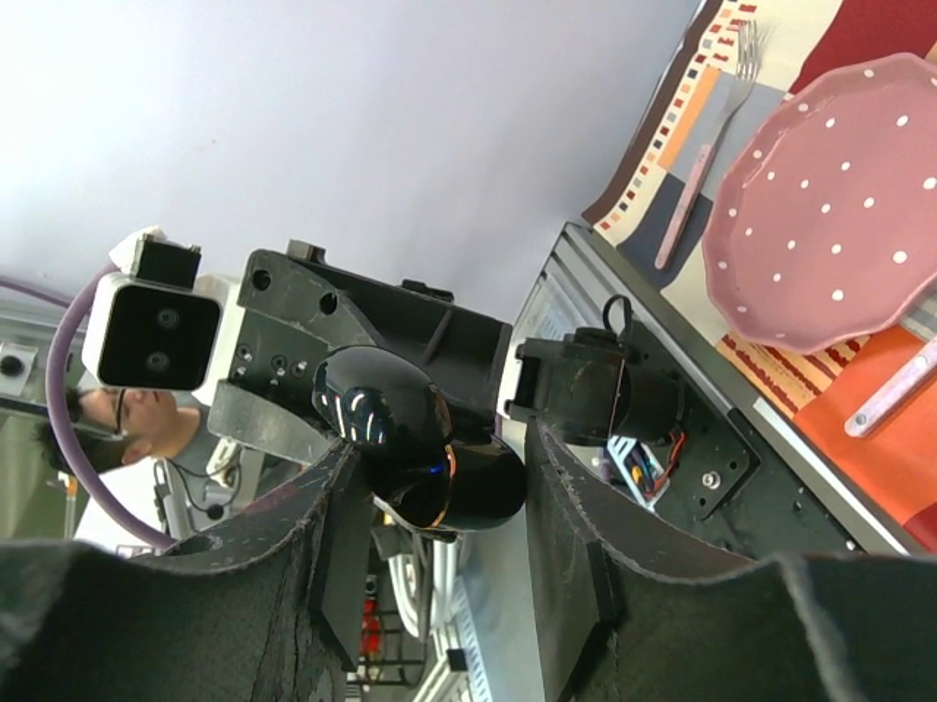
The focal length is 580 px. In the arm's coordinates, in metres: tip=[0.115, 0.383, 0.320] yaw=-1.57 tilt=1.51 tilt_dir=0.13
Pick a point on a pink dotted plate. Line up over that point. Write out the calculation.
Pink dotted plate: at (835, 220)
Going straight down, the gripper lands at: (453, 433)
Error right in the image ≈ -0.014 m, after correcting for the viewing angle (in raw pixels, the point is right of the landing spot)
Error up in the image ≈ 0.217 m
Image right, in the arm's axes = (cos(yaw), sin(yaw)) = (cos(-1.57), sin(-1.57)) = (0.001, -1.000)
Image up, in the arm's axes = (-sin(yaw), cos(yaw)) = (1.000, 0.001)
Move = error right * image right + error up * image up = -0.014 * (0.001, -1.000) + 0.217 * (1.000, 0.001) = (0.217, 0.014) m
New position = tip + move = (0.115, 0.383) + (0.217, 0.014) = (0.332, 0.397) m
Distance to move = sqrt(0.217^2 + 0.014^2) = 0.217 m
Lined up to begin with (within 0.02 m)? 0.217 >= 0.02, so no
